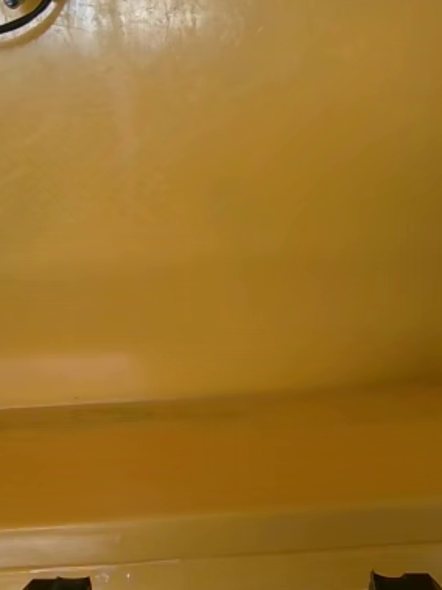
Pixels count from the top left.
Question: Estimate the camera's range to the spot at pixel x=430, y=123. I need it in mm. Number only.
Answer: 205

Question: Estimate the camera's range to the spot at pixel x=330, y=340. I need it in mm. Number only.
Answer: 227

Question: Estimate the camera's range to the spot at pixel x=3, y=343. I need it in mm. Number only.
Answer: 227

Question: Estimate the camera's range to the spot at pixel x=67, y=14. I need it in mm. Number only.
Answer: 195

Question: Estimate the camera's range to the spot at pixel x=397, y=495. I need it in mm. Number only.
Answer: 176

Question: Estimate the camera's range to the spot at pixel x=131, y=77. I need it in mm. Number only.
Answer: 201

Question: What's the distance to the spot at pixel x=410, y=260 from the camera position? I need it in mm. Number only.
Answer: 219

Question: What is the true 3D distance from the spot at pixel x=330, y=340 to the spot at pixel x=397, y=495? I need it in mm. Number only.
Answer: 67

